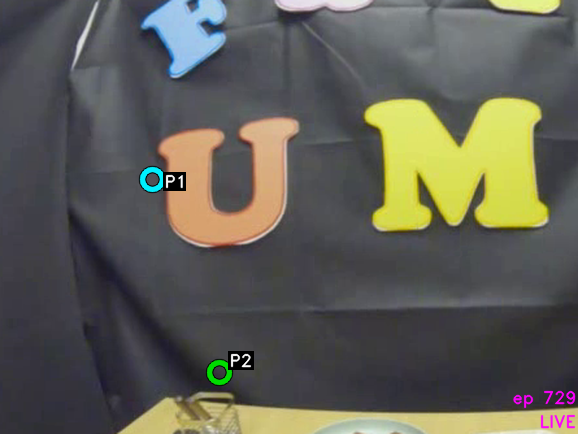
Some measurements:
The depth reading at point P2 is 84 cm.
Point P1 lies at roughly 95 cm from the camera.
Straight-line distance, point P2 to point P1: 52 cm.
